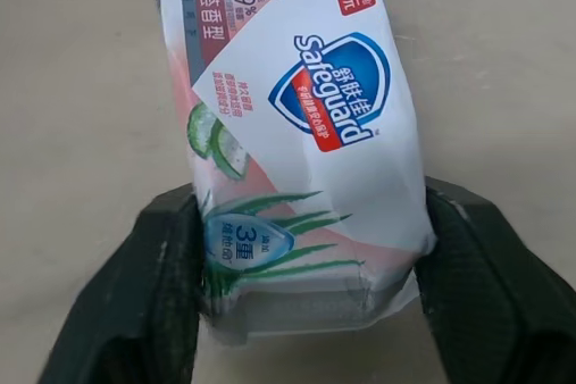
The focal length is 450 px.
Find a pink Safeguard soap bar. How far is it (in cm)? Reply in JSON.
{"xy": [291, 88], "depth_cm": 9.7}
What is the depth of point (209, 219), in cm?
8.4
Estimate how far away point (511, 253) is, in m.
0.067
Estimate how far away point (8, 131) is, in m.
0.143
